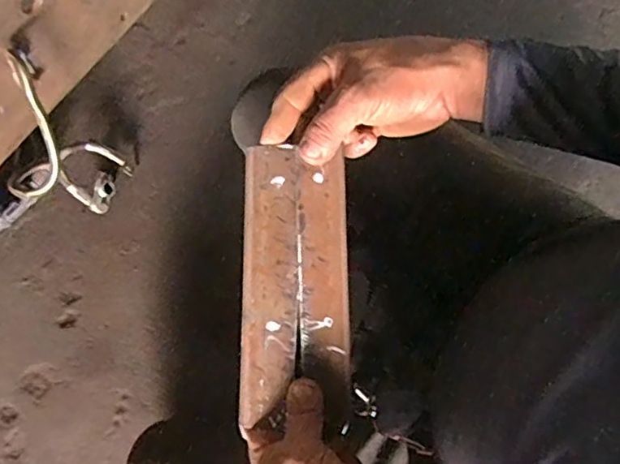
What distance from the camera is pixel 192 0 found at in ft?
2.912

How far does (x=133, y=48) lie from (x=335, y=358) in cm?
63.7

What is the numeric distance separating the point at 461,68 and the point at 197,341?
0.538 metres

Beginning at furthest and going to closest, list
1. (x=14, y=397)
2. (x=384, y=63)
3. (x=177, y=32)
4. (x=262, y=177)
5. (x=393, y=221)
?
(x=177, y=32)
(x=14, y=397)
(x=393, y=221)
(x=262, y=177)
(x=384, y=63)

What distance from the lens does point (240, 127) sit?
2.123ft

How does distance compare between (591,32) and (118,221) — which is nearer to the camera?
(118,221)

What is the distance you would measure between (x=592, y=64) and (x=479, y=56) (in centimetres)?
7.5

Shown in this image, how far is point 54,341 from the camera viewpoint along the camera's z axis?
0.771 meters

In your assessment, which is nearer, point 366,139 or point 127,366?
point 366,139

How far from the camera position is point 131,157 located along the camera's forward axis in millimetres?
830

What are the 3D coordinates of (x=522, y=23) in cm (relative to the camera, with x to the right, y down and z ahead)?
(33.0, -32.4, 90.5)

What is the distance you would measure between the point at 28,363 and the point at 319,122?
1.890ft

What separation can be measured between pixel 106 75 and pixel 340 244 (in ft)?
1.911

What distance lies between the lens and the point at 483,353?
1.513 ft

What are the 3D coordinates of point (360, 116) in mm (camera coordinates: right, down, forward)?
(35, -80, 401)

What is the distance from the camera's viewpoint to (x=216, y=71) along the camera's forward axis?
0.887 m

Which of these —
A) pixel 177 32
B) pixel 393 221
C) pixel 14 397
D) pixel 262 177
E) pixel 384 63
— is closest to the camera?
pixel 384 63

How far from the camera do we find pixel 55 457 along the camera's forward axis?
0.738m

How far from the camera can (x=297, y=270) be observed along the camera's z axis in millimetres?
439

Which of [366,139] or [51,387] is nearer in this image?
[366,139]

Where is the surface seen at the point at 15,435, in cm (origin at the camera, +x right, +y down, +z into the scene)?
(-37.8, 26.1, 74.6)

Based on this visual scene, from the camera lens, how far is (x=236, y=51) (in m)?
0.905
